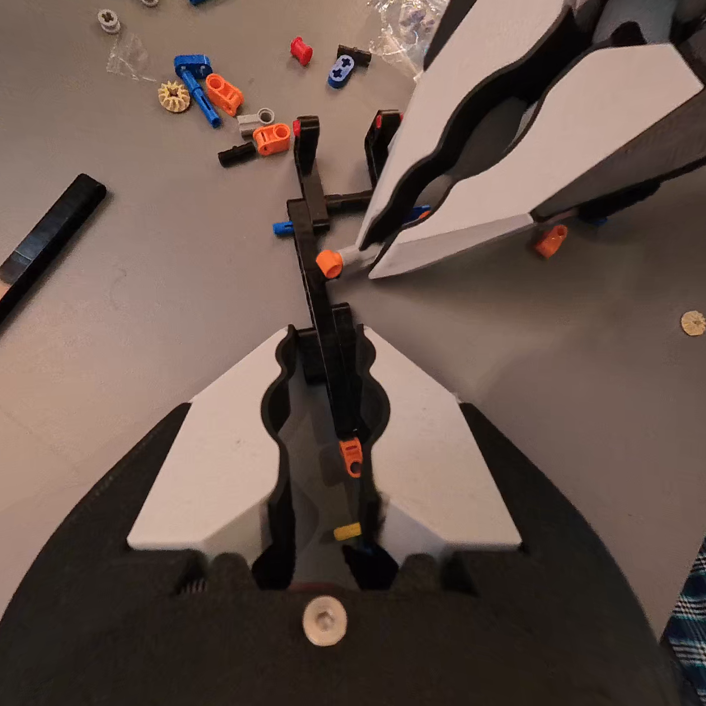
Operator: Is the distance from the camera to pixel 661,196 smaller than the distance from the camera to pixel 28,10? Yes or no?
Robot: no
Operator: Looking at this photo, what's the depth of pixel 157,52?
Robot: 6 inches
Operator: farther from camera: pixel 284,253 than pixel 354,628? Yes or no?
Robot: yes
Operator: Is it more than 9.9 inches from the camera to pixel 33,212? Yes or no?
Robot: no
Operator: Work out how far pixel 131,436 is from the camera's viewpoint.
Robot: 5 inches
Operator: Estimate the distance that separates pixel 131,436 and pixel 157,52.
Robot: 6 inches
